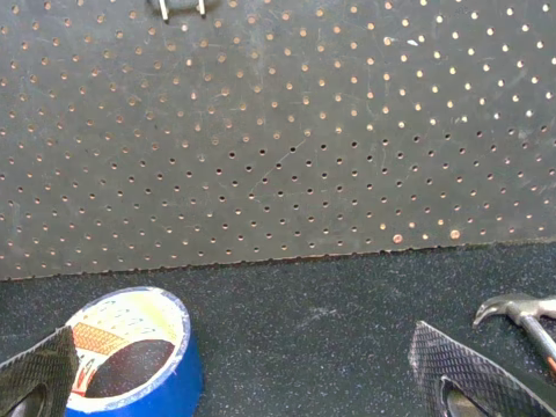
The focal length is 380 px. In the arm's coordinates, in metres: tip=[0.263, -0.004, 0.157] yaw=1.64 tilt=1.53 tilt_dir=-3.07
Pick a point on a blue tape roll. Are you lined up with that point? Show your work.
Blue tape roll: at (167, 397)
Going straight down, the gripper lands: below the picture
Gap right in the picture ~ -0.053 m
Gap up in the picture ~ 0.055 m
Picture right, in the arm's axes = (cos(yaw), sin(yaw)) = (cos(1.64), sin(1.64)) = (-0.069, 0.998)
Picture up, in the arm's axes = (-sin(yaw), cos(yaw)) = (-0.998, -0.069)
Move = gap right * picture right + gap up * picture up = -0.053 * (-0.069, 0.998) + 0.055 * (-0.998, -0.069) = (-0.051, -0.057) m
Target = tip + move = (0.263, -0.004) + (-0.051, -0.057) = (0.212, -0.061) m
Length of the move = sqrt((-0.051)**2 + (-0.057)**2) = 0.076 m
Lined up (within 0.02 m)? 0.076 >= 0.02, so no
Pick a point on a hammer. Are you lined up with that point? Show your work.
Hammer: at (519, 306)
Going straight down, the gripper lands: below the picture
Gap right in the picture ~ 0.179 m
Gap up in the picture ~ 0.126 m
Picture right, in the arm's axes = (cos(yaw), sin(yaw)) = (cos(1.64), sin(1.64)) = (-0.069, 0.998)
Picture up, in the arm's axes = (-sin(yaw), cos(yaw)) = (-0.998, -0.069)
Move = gap right * picture right + gap up * picture up = 0.179 * (-0.069, 0.998) + 0.126 * (-0.998, -0.069) = (-0.138, 0.170) m
Target = tip + move = (0.263, -0.004) + (-0.138, 0.170) = (0.125, 0.166) m
Length of the move = sqrt((-0.138)**2 + 0.170**2) = 0.219 m
Lined up (within 0.02 m)? 0.219 >= 0.02, so no
